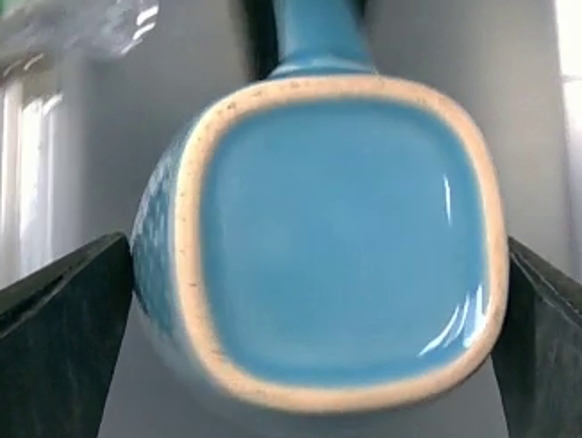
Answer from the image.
Prompt: How far should the jaws open to grab the mug at (320, 251)? (Unit: cm) Roughly is fine.
Response: About 5 cm.

